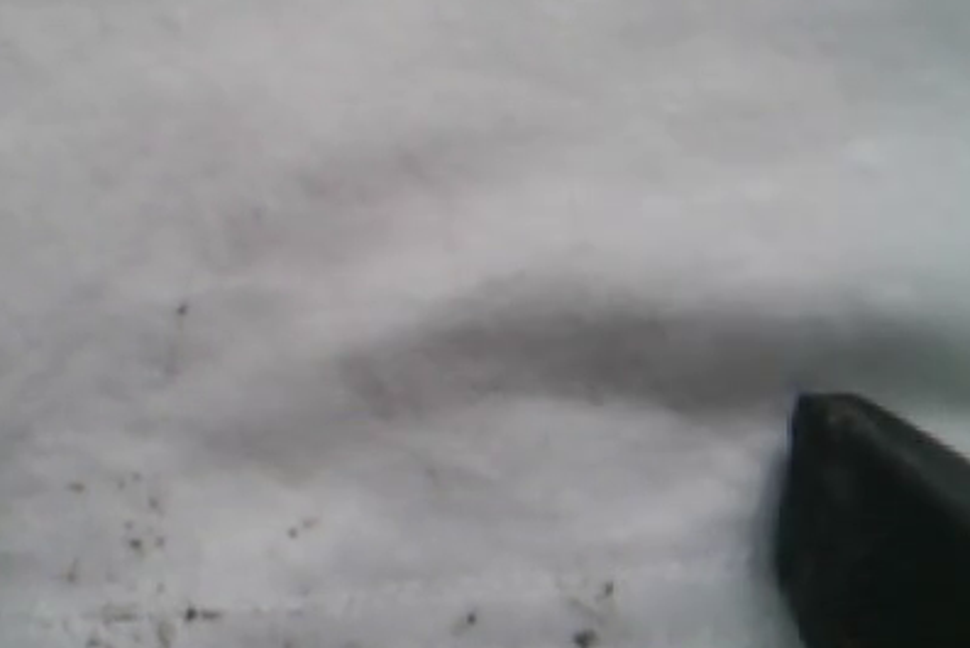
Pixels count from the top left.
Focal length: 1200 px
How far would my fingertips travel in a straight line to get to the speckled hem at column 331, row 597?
1.2cm away.
